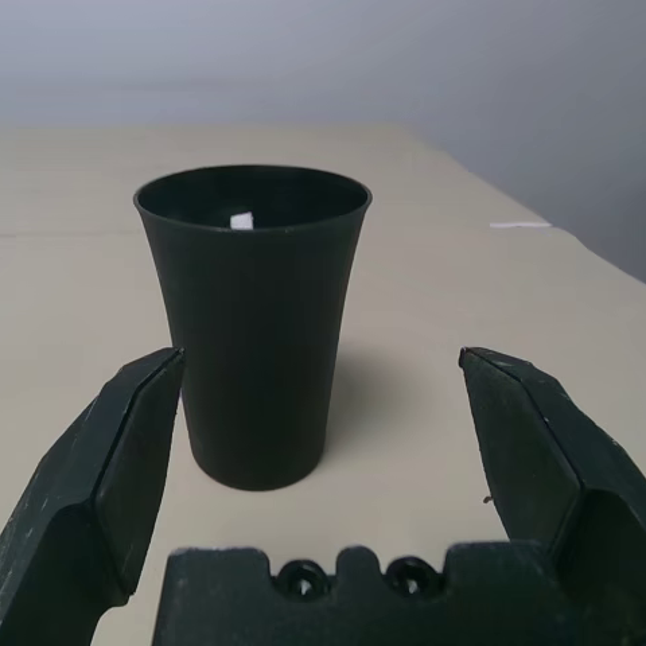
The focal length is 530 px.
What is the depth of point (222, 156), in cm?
78.4
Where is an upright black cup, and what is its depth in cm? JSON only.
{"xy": [250, 325], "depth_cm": 17.7}
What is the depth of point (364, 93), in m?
1.098
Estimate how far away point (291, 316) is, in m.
0.176
